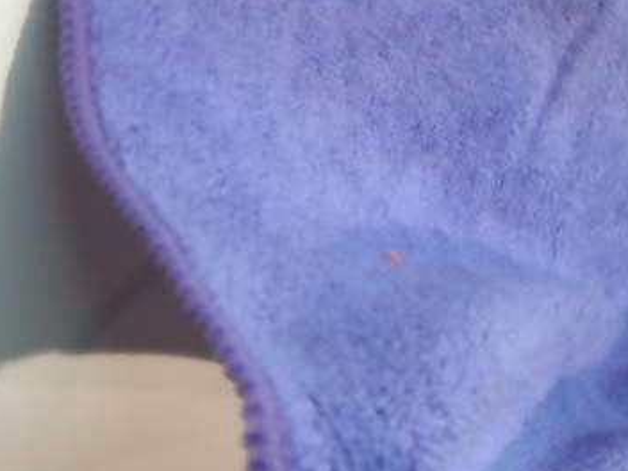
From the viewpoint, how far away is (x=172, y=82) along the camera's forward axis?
0.17 metres

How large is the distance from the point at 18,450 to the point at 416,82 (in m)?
0.13

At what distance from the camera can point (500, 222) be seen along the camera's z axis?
239mm

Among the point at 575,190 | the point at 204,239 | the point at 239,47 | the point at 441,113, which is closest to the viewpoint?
the point at 204,239

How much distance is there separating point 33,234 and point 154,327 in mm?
36

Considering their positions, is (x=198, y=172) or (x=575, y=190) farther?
(x=575, y=190)

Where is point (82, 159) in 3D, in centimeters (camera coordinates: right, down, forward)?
(-4.7, -1.5, 17.0)

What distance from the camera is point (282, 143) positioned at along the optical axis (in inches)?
7.29

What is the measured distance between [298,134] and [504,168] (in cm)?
7.7

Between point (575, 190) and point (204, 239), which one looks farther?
point (575, 190)

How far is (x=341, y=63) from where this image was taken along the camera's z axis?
19.8 cm

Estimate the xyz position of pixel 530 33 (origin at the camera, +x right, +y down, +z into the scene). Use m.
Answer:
(0.062, -0.058, 0.230)

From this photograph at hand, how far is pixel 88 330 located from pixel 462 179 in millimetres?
110

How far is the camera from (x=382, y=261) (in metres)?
0.18

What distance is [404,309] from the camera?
159mm

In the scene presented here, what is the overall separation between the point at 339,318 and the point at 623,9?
0.15 metres

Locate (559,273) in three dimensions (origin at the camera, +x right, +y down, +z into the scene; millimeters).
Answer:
(79, 12, 257)

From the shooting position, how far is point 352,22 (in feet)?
0.65

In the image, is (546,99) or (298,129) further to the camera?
(546,99)

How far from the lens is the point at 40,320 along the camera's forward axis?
6.86 inches

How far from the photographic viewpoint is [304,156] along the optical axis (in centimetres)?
18.9

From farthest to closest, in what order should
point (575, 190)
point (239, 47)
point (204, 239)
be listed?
point (575, 190) → point (239, 47) → point (204, 239)

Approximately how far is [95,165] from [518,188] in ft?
0.43
